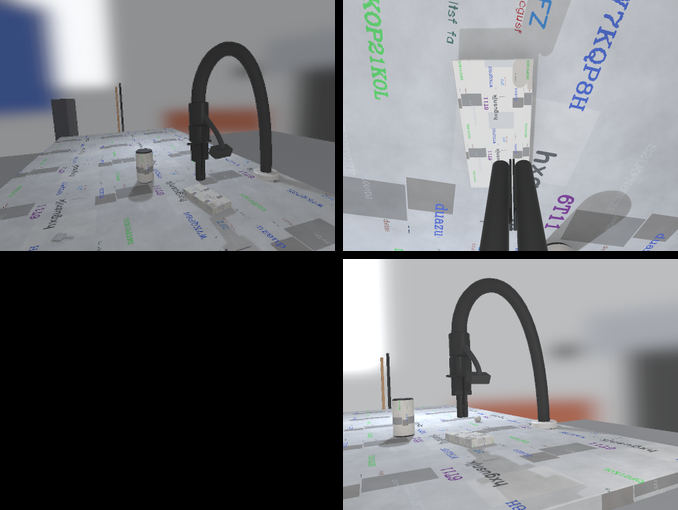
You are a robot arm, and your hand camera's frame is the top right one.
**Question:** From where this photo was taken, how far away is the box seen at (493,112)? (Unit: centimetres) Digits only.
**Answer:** 14.9

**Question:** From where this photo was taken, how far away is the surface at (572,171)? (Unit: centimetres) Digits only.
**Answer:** 20.5

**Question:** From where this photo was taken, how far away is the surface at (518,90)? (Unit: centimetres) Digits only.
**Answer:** 14.1

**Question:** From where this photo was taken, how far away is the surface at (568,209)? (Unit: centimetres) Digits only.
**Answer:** 23.4

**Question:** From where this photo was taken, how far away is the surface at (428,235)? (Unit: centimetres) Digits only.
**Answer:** 25.2

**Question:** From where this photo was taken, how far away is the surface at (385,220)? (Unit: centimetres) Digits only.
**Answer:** 23.6

